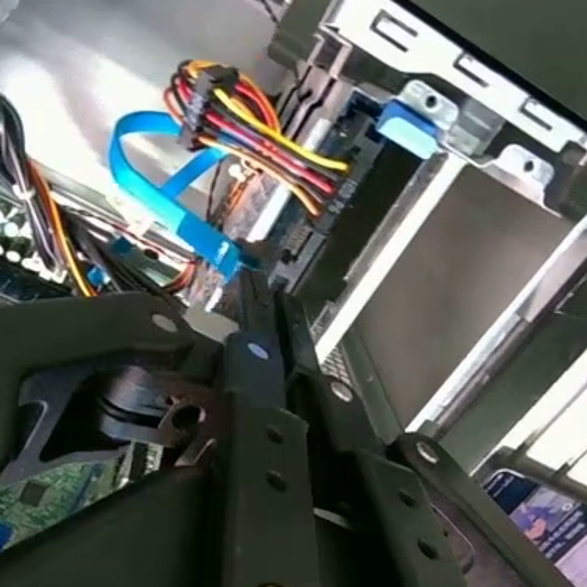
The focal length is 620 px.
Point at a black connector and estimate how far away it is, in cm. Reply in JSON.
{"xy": [215, 78], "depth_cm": 17.1}
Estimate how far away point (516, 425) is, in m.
0.201
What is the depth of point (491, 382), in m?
0.194
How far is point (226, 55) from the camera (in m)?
0.306
